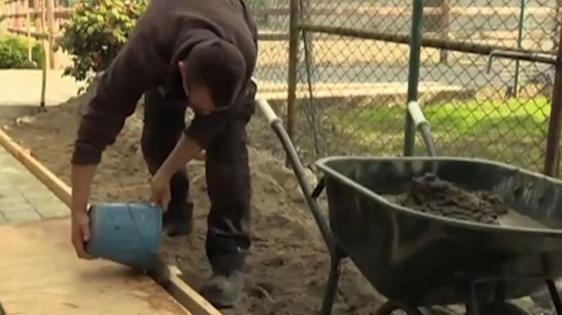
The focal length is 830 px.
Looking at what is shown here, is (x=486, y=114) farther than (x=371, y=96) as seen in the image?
No

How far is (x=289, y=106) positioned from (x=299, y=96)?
24cm

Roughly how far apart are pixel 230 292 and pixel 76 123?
4144 mm

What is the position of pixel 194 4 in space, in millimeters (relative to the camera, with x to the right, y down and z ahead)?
(-298, -527, 2875)

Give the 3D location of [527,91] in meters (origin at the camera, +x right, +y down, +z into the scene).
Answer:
(1.80, -0.48, 6.07)

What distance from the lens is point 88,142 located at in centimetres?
272

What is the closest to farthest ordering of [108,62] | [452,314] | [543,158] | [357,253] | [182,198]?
1. [357,253]
2. [452,314]
3. [182,198]
4. [543,158]
5. [108,62]

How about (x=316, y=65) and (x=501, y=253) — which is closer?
(x=501, y=253)

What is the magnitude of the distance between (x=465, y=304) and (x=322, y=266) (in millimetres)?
1589

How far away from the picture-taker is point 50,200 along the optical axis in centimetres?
472

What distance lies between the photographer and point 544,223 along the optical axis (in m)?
2.53

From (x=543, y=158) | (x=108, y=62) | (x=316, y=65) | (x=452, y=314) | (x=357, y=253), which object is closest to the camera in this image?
(x=357, y=253)

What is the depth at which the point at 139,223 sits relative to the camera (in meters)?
3.01

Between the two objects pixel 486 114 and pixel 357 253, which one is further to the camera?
pixel 486 114

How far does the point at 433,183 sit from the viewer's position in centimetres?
252

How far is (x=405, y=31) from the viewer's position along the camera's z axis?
225 inches

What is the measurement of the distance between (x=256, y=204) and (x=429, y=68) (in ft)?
8.07

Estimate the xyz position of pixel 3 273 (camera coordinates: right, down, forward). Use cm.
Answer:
(-104, 43, 311)

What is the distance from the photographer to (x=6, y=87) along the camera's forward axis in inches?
382

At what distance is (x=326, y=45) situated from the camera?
6090mm

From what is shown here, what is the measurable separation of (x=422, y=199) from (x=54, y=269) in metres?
1.49

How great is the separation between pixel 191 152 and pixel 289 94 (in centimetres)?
245

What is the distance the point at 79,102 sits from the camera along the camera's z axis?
7.61m
